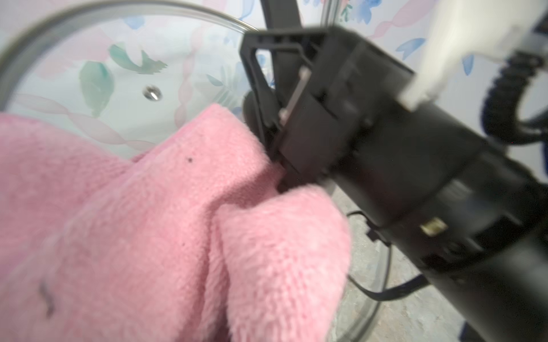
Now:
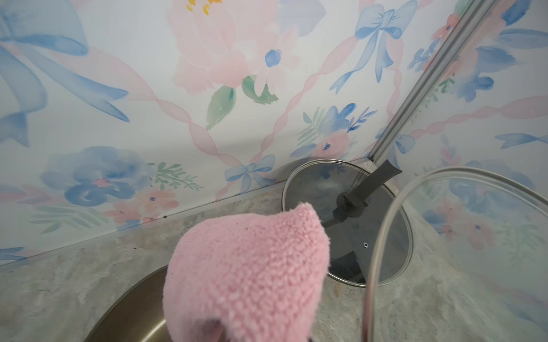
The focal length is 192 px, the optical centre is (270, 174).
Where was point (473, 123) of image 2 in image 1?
[376, 42]
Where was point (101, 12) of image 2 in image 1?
out of view
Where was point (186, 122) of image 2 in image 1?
[62, 114]
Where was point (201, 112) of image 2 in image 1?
[76, 98]
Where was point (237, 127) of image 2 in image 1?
[133, 106]
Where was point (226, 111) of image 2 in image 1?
[108, 90]
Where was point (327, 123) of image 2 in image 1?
[241, 82]
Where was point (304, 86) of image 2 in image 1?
[191, 45]
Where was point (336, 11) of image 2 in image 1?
out of view
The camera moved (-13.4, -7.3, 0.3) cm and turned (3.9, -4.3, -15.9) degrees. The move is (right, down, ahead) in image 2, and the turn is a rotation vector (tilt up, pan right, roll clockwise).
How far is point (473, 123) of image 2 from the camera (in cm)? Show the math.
Match in image 1: (376, 42)
Lens distortion: small, but non-square pixels can throw off triangulation
Depth ≈ 49.8 cm
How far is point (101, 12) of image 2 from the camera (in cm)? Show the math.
Match in image 1: out of view, so can't triangulate
Depth ≈ 21.8 cm
